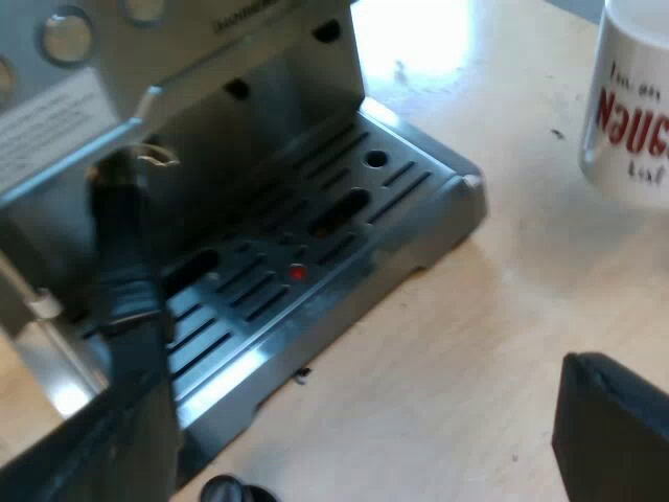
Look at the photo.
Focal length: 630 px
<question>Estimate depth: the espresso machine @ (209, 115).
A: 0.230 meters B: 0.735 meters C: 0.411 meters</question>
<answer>C: 0.411 meters</answer>
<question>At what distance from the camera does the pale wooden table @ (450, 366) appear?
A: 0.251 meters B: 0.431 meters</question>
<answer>B: 0.431 meters</answer>
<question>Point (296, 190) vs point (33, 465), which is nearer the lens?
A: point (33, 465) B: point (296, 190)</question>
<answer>A: point (33, 465)</answer>
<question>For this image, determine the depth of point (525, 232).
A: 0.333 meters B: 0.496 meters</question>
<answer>B: 0.496 meters</answer>
